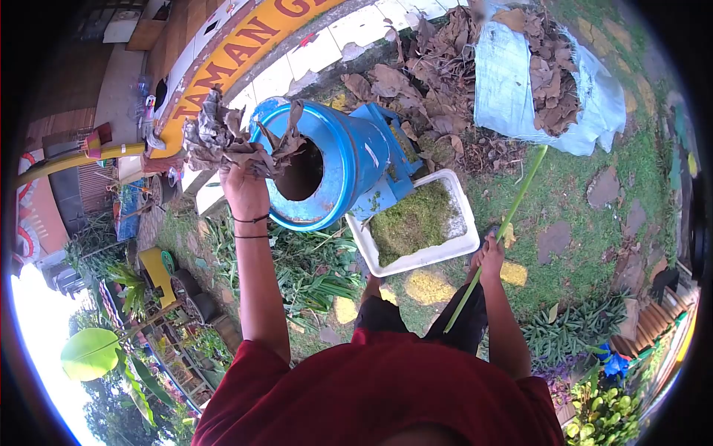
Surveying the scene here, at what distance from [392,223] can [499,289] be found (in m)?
0.786

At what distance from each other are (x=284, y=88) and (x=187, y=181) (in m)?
1.399

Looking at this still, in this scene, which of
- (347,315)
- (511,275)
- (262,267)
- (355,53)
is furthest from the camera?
(347,315)

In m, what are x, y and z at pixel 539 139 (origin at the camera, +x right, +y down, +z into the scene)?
(0.744, -0.371, 0.669)

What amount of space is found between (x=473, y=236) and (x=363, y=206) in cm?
62.2

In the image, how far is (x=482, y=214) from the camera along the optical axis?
1099 mm

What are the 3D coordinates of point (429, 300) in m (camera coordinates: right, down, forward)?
(0.453, 0.460, 1.390)

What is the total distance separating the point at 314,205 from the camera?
20.76 inches

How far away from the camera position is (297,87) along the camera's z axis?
42.56 inches

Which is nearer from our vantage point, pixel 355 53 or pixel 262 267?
pixel 262 267

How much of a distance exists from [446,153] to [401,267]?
674mm

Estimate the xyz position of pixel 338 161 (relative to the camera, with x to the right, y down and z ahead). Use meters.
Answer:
(-0.043, -0.140, 0.456)

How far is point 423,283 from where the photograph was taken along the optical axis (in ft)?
4.482

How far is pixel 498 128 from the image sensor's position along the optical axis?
0.773 metres

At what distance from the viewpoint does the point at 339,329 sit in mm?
1730

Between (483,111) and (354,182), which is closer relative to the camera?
(354,182)

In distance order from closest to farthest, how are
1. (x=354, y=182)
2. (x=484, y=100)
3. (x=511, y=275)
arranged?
(x=354, y=182)
(x=484, y=100)
(x=511, y=275)

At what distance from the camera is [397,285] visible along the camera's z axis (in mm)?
1437

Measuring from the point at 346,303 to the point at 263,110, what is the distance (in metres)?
1.376

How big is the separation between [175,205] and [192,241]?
2.051 feet

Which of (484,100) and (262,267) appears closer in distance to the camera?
(262,267)

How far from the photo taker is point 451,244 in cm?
116.2

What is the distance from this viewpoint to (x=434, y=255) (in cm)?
118.2
